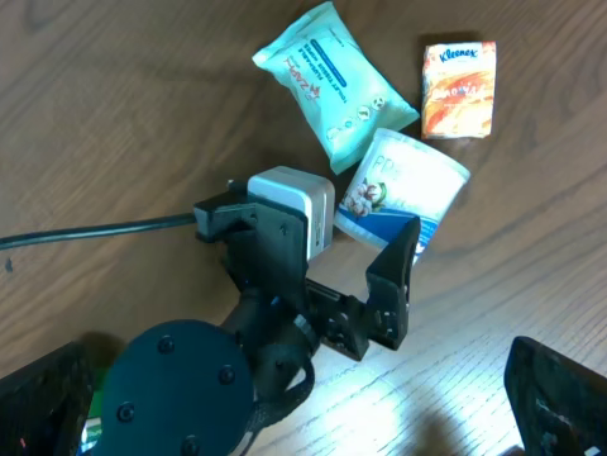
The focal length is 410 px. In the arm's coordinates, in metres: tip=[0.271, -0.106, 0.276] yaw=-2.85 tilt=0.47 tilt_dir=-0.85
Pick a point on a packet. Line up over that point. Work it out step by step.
Packet: pixel (460, 63)
Where the gripper would land: (358, 262)
Error right in the picture ~ 0.081 m
Error up in the picture ~ 0.163 m
Picture right, in the arm's axes = (cos(yaw), sin(yaw)) = (cos(-2.85), sin(-2.85)) = (-0.958, -0.287)
Picture up, in the arm's axes = (-sin(yaw), cos(yaw)) = (0.287, -0.958)
Move = error right * picture right + error up * picture up = 0.081 * (-0.958, -0.287) + 0.163 * (0.287, -0.958) = (-0.031, -0.179) m
Target = tip + move = (0.271, -0.106) + (-0.031, -0.179) = (0.240, -0.285) m
Length of the move = sqrt((-0.031)**2 + (-0.179)**2) = 0.182 m
Lined up before the move (within 0.02 m)? 0.182 >= 0.02, so no
